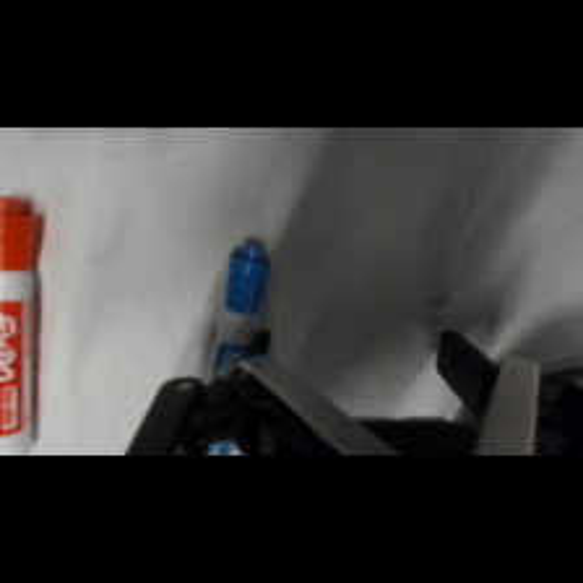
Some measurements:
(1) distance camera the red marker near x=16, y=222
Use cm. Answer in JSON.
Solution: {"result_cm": 12.8}
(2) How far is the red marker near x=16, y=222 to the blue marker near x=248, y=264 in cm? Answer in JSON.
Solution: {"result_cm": 9.4}
